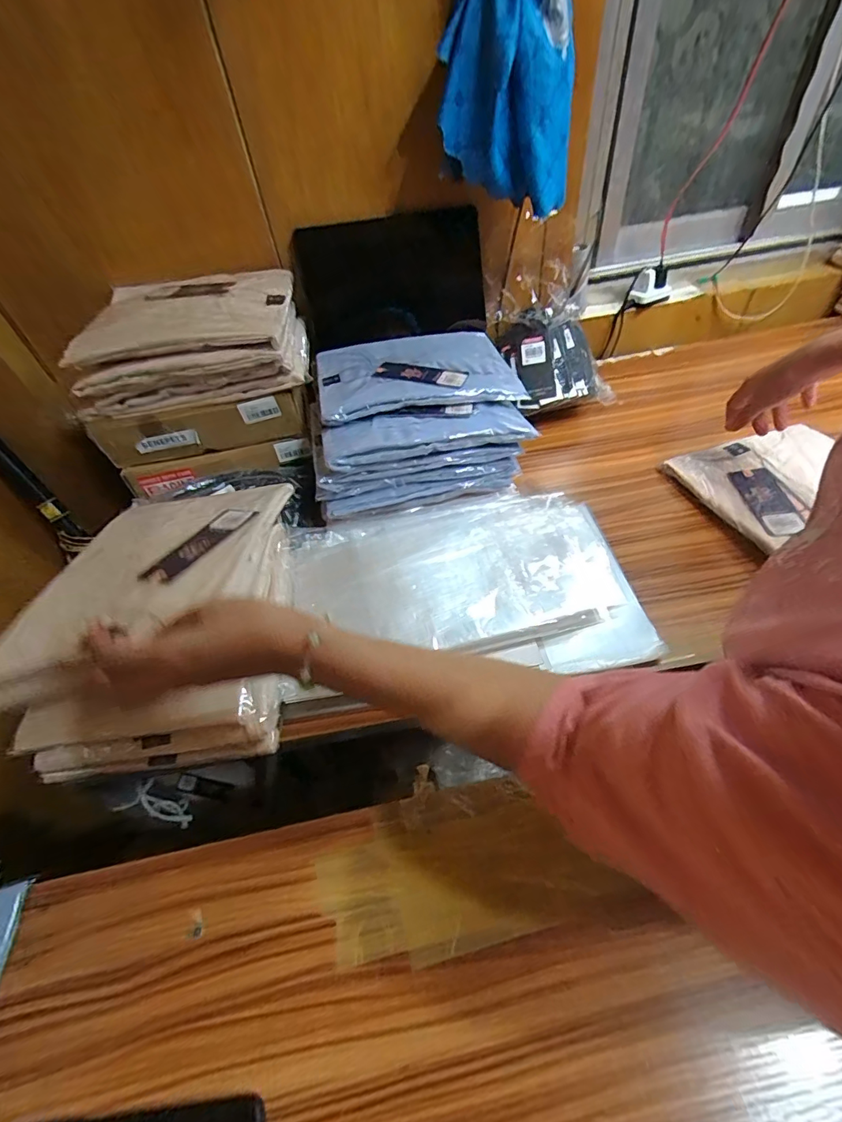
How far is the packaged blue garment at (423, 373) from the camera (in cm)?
61.9
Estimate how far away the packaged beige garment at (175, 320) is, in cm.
59.3
